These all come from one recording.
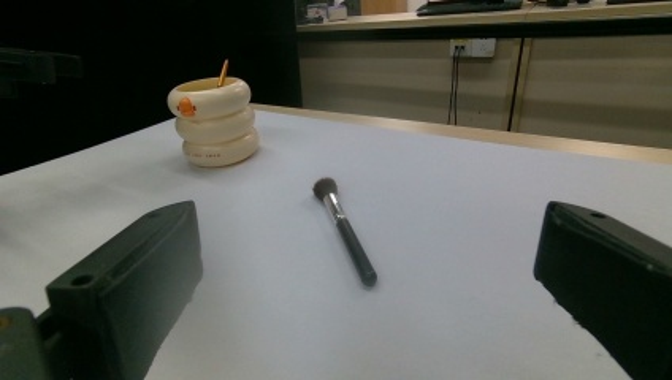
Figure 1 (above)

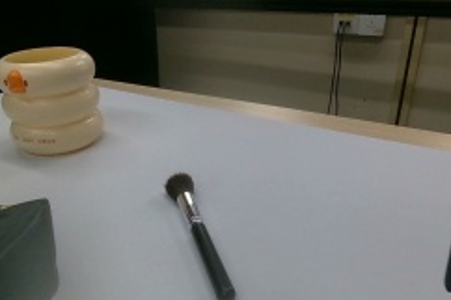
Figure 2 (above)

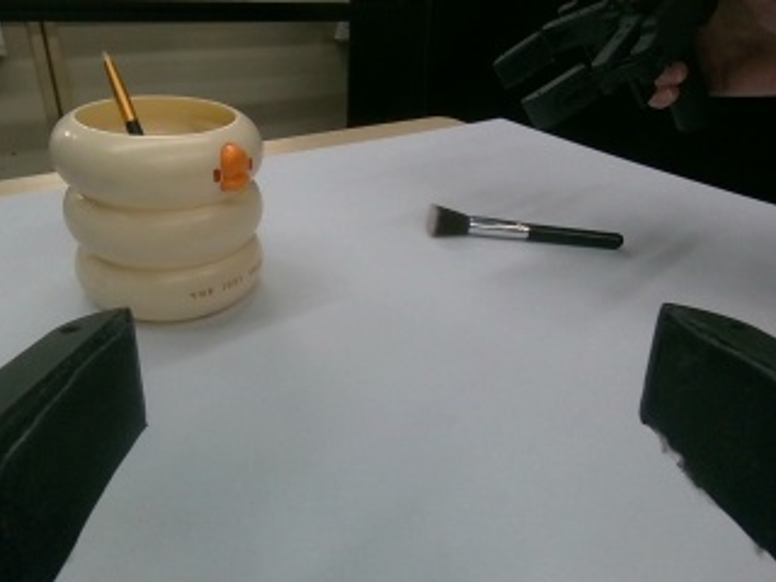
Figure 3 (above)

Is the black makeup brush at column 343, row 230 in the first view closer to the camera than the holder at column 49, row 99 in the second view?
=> Yes
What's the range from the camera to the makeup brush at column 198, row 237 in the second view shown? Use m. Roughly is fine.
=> 0.29m
